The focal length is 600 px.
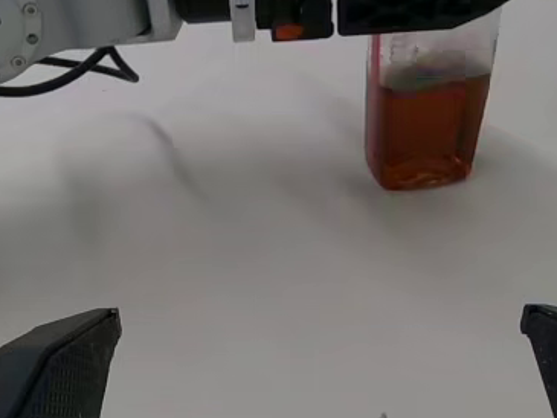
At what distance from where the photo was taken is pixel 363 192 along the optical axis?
1.066ft

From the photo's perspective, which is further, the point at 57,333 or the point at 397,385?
the point at 397,385

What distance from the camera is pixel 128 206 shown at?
32.8cm

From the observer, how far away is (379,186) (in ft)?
1.076

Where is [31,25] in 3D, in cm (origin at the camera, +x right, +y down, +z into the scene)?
(-10.3, -7.6, 25.6)

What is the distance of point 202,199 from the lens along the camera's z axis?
32.9cm

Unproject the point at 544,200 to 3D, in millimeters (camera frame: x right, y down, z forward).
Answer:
(135, -4, 311)

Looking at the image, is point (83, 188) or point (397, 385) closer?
point (397, 385)

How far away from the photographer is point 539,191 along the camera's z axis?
0.317 m

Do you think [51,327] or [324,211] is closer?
[51,327]

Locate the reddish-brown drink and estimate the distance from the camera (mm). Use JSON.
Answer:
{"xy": [426, 135], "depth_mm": 313}

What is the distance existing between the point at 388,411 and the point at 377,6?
16.3 cm

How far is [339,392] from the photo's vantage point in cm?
22.2

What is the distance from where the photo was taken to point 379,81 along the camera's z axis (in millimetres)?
292

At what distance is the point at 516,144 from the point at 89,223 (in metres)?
0.243

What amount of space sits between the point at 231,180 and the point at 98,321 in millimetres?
250

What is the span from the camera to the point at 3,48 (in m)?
0.257

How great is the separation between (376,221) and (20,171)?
215mm
